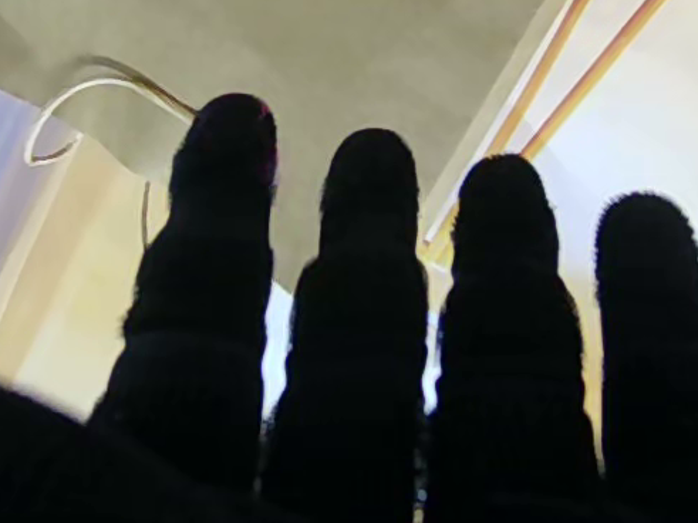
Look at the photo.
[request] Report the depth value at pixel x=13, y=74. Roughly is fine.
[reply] Depth: 31 cm.
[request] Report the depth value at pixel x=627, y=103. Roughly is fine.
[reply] Depth: 63 cm.
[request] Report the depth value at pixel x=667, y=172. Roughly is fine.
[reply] Depth: 64 cm.
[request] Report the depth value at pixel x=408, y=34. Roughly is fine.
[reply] Depth: 25 cm.
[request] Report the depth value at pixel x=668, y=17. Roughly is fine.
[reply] Depth: 61 cm.
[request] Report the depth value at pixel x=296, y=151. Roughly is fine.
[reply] Depth: 27 cm.
